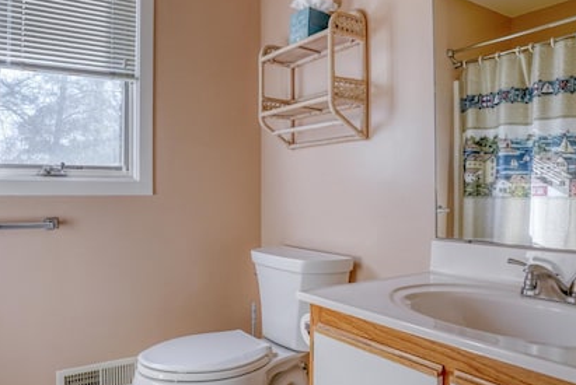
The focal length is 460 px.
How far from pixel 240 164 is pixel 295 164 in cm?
31

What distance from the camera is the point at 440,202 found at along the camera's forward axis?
61.1 inches

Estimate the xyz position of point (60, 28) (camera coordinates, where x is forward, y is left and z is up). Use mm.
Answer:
(1822, 932, 672)

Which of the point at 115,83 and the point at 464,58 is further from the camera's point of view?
the point at 115,83

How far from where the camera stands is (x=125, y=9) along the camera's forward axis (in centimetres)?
198

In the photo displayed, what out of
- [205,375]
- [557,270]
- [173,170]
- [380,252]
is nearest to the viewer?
[557,270]

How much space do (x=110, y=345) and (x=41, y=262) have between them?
462mm

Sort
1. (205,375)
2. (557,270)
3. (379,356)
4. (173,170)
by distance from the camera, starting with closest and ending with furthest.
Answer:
(379,356) → (557,270) → (205,375) → (173,170)

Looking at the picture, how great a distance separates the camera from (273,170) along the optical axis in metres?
2.27

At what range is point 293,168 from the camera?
215 centimetres

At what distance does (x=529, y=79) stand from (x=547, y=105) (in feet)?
0.32

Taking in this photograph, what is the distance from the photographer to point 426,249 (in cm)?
159

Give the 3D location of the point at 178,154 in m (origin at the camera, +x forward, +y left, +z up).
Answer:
(2.09, 0.51, 0.17)

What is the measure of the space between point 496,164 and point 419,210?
0.91 feet

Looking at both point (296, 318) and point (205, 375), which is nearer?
point (205, 375)

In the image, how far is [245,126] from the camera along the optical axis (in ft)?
7.56

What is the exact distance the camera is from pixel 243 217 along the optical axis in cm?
230

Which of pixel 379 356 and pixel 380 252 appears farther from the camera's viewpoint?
pixel 380 252

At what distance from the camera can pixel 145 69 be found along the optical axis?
2.00m

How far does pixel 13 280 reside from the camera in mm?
1698

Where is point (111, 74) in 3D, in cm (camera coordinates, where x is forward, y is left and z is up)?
(193, 76, 51)

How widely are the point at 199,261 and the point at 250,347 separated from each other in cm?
63

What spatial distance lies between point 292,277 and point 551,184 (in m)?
0.91
